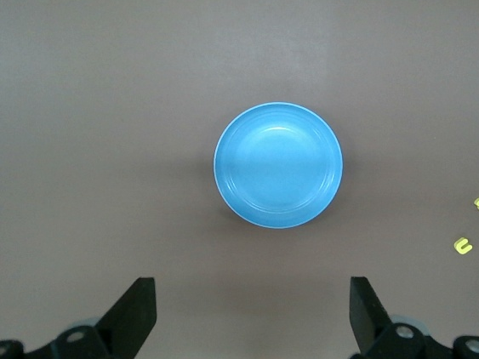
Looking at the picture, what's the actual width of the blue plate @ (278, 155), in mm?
Something like 196mm.
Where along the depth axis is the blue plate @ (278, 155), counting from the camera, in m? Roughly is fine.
It's roughly 0.52m from the lens.
